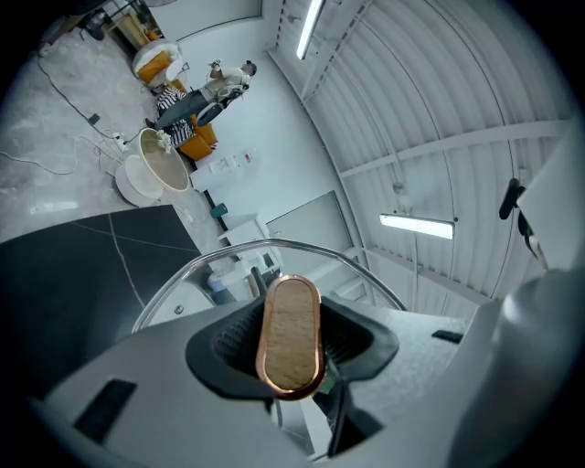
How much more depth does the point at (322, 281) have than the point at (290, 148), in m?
Estimated 0.84 m.
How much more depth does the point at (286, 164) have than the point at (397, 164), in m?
Estimated 1.30 m.
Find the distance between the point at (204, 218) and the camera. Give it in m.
Estimated at 2.08 m.
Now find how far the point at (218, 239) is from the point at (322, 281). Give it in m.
They're about 2.75 m apart.
